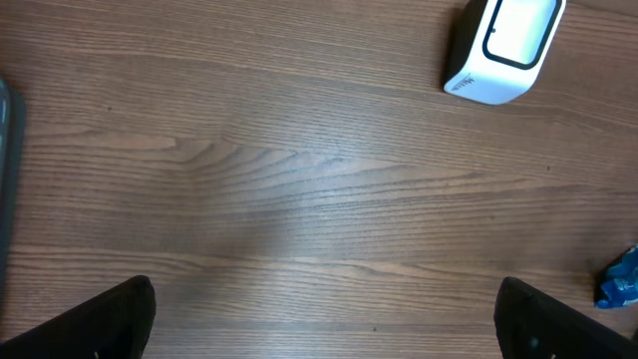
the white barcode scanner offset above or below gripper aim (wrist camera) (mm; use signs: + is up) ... 68
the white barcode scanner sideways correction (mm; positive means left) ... -198
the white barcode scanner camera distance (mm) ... 343
